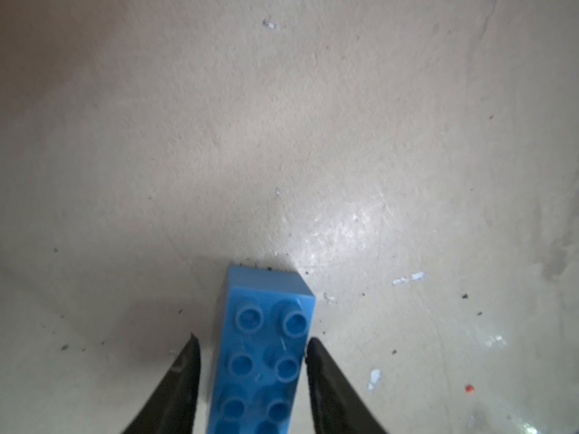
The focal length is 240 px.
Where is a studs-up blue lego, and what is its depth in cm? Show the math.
Location: (270, 300)
Edges: (220, 349), (302, 360)
Size in the image = sqrt((302 - 220)^2 + (360 - 349)^2) = 83 px
Actual size ≈ 3.0 cm
Depth = focal length * actual size / size in the image = 240 * 3.0 / 83 = 8.7 cm
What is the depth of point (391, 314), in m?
0.113
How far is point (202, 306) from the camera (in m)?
0.102
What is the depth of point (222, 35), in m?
0.086
